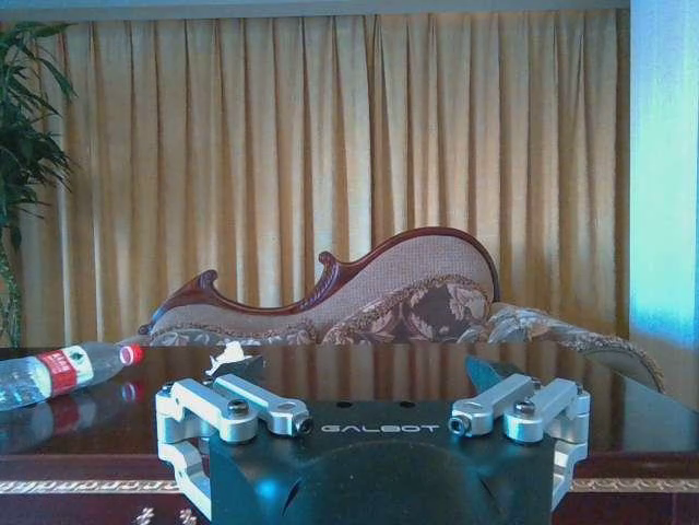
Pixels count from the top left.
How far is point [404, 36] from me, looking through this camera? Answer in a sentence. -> The camera sees point [404, 36] at a depth of 2.55 m.
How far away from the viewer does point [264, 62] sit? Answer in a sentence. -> The distance between the lens and point [264, 62] is 2.53 m.
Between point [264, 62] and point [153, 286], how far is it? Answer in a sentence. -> A straight line from point [153, 286] to point [264, 62] would be 1.51 m long.
